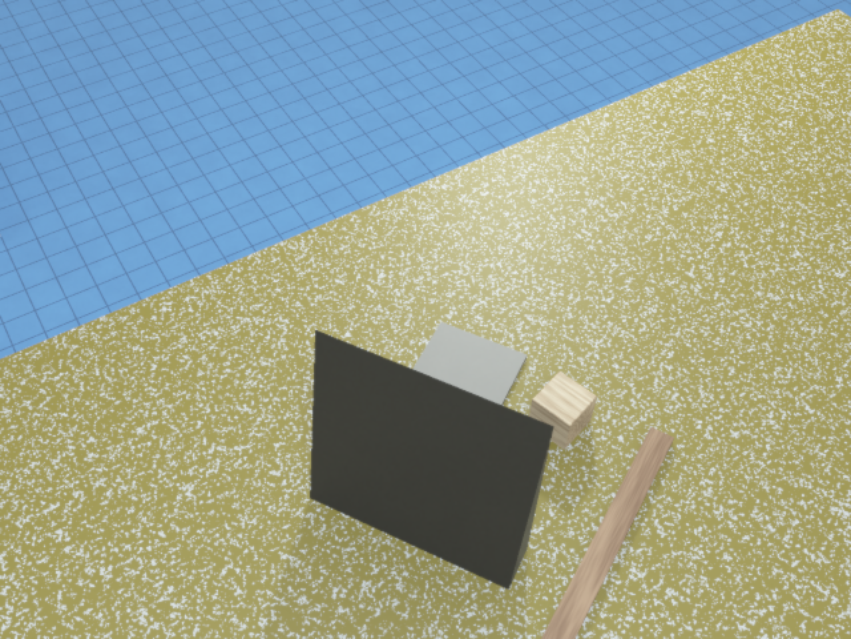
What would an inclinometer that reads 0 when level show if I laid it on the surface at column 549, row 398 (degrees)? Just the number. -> 0
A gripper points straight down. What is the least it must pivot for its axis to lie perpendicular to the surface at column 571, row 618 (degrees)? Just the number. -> 0
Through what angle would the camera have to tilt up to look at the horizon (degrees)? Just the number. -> 52
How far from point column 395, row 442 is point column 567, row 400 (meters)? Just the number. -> 0.148
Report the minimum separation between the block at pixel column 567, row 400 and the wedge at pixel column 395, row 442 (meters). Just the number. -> 0.082
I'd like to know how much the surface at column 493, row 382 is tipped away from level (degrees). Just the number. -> 0
